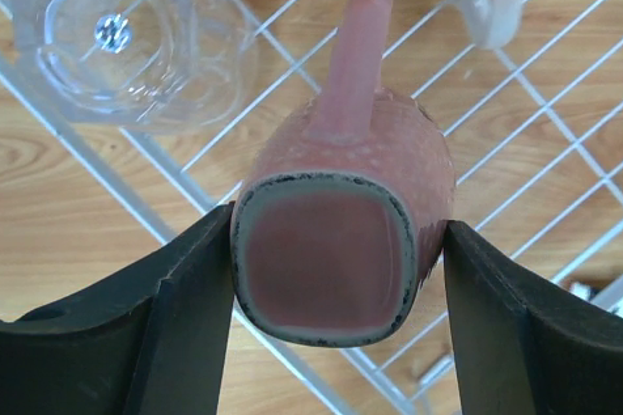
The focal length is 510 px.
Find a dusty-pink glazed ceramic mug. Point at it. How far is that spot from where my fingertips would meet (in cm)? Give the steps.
Where the fingertips would meet: at (344, 226), depth ≈ 14.9 cm
Dusty-pink glazed ceramic mug: at (343, 210), depth ≈ 11.1 cm
Forward = object depth − fingertip depth = 11.1 − 14.9 = -3.8 cm
Right of the fingertips ≈ 0.0 cm
Down from the fingertips ≈ -0.8 cm
Straight-line distance = √(forward² + right² + down²) = √((-3.8)² + 0.0² + (-0.8)²) = 3.9 cm
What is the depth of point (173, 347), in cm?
9.1
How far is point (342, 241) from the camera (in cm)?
11.3
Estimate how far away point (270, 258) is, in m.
0.116
